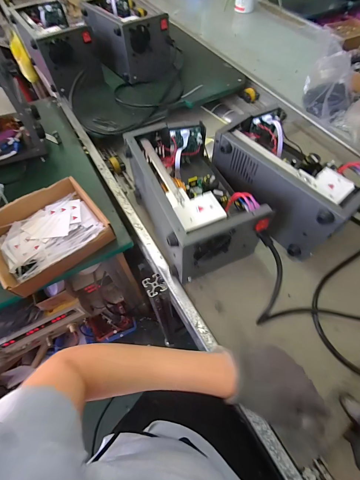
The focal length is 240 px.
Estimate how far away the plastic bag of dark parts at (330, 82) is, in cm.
67.1
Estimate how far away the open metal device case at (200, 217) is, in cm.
47.9
